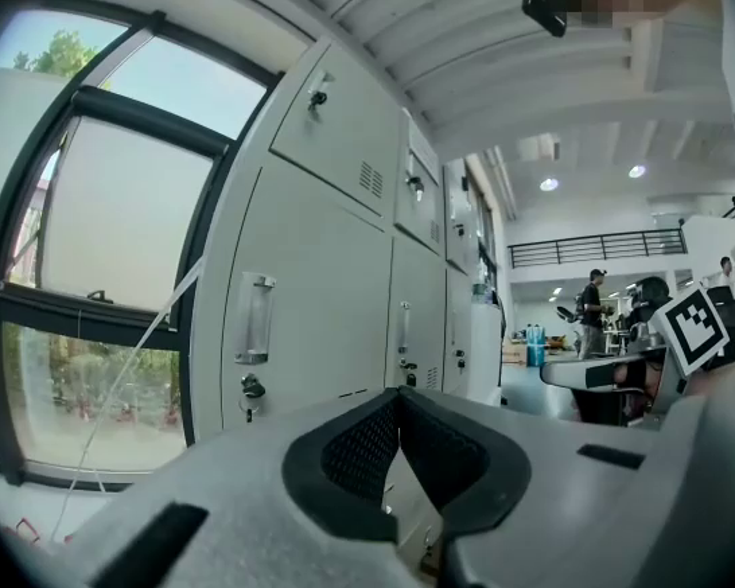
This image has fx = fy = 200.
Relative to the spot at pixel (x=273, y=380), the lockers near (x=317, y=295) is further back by 0.055 meters.
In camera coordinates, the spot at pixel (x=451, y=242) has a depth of 0.668 meters.
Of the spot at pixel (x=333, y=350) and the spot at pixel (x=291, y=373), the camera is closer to the spot at pixel (x=291, y=373).
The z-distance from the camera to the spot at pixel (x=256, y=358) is 0.233 meters.
